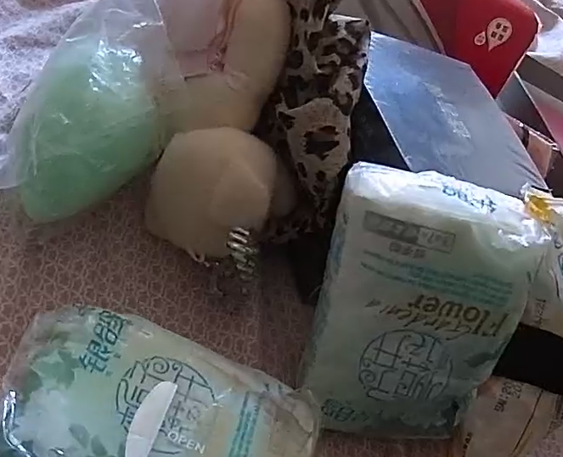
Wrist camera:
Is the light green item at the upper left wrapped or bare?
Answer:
It is partly covered by a clear plastic bag.
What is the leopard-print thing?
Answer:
It is a piece of soft fabric with a brown and black spotted print.
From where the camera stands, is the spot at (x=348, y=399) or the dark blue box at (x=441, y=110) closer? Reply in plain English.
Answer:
The spot at (x=348, y=399).
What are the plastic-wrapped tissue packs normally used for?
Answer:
They hold tissues for wiping hands, faces or spills.
